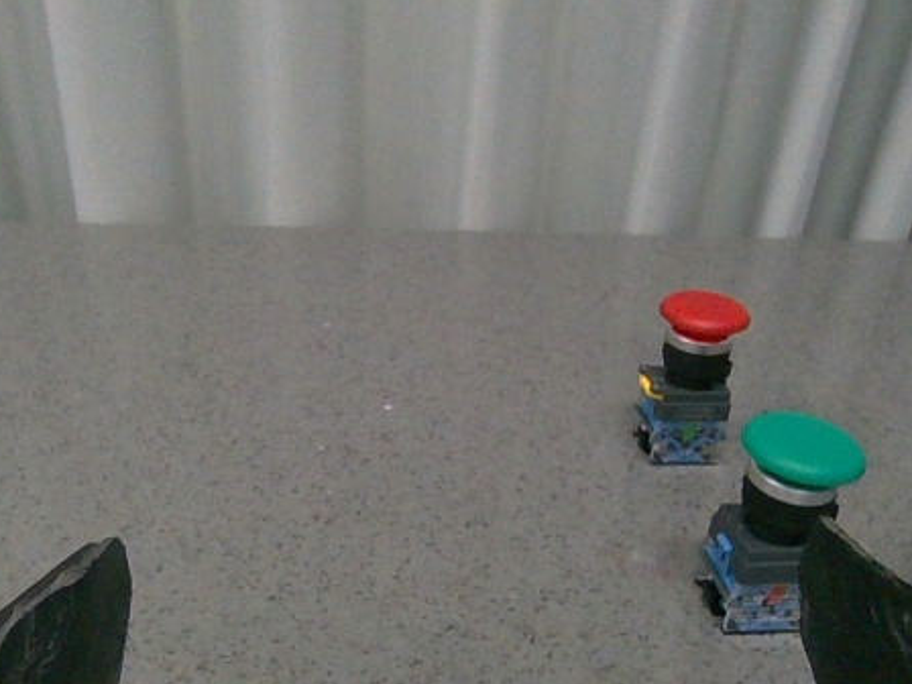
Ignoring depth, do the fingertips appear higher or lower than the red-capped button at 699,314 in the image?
lower
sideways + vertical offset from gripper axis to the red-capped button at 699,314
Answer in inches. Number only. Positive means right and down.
5.2, 3.3
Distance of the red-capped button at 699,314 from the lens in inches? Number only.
14.0
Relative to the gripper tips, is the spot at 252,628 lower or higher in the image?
lower
